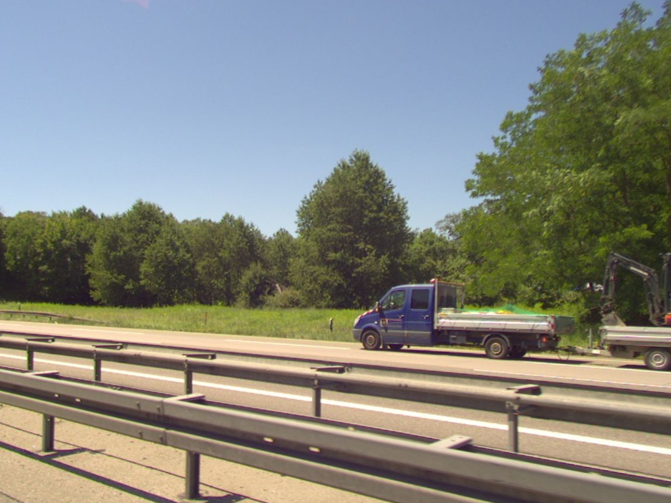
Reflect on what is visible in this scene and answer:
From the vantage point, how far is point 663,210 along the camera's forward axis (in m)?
32.0

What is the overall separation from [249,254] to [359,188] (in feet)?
84.9

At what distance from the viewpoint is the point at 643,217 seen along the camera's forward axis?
26060mm

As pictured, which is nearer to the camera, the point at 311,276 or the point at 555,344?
the point at 555,344

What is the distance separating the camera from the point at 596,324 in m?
17.2

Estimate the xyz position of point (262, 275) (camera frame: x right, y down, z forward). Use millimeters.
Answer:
(-7698, 2402, 64613)

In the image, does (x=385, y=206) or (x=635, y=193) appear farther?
(x=385, y=206)

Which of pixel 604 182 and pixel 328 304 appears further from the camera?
pixel 328 304

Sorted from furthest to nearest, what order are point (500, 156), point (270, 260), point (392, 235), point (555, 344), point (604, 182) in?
point (270, 260) → point (392, 235) → point (500, 156) → point (604, 182) → point (555, 344)

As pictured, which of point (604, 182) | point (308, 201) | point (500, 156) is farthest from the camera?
point (308, 201)

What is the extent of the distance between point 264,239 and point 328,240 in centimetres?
2559

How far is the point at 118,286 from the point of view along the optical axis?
251ft

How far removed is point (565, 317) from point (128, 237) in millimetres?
64126

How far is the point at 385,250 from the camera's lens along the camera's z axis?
5525 centimetres

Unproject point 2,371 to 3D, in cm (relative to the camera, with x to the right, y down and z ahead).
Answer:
(-650, 227, 1141)

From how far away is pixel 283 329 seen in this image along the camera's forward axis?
3521cm

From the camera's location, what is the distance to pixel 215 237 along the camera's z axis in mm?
78133

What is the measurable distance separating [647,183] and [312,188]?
3398cm

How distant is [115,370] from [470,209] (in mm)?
21998

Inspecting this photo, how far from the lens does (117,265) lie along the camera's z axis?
73.1 m

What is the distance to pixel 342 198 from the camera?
2207 inches

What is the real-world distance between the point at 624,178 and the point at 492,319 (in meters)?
11.5

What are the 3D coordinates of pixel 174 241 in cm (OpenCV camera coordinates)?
(-1931, -121, 7243)
